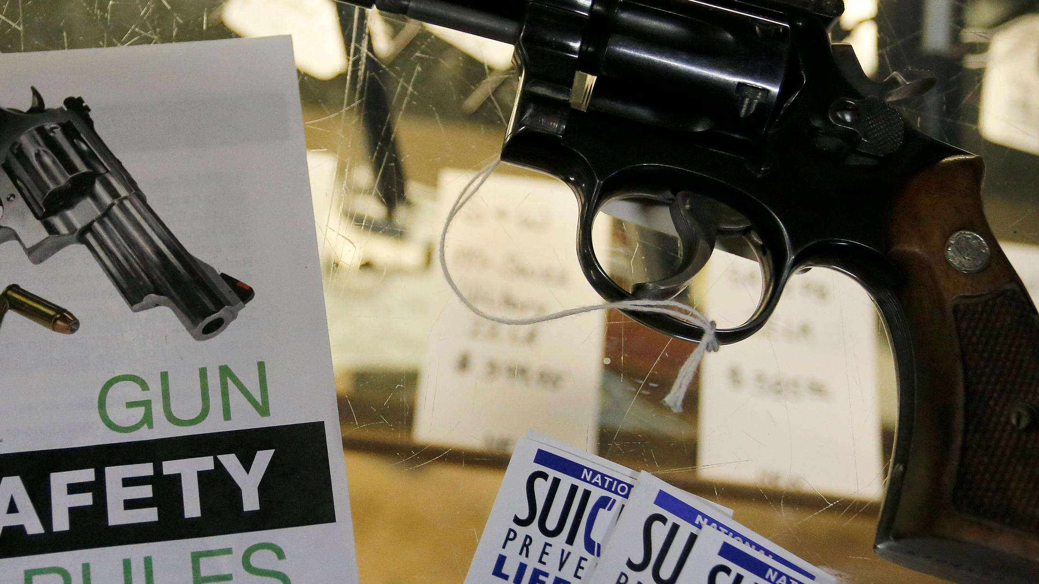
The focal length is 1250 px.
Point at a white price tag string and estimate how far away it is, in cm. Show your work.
Position in the image: (622, 304)
Edge pixels: (437, 234), (700, 361)
Size in the image = sqrt((700 - 437)**2 + (361 - 234)**2) = 292 px
Real size ~ 7.1 cm
Depth = focal length * real size / size in the image = 1250 * 7.1 / 292 = 30.4 cm
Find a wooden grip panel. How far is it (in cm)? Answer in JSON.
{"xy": [982, 411], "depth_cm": 27.2}
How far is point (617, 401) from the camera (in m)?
0.305
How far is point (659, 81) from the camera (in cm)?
28.8
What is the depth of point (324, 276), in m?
0.311
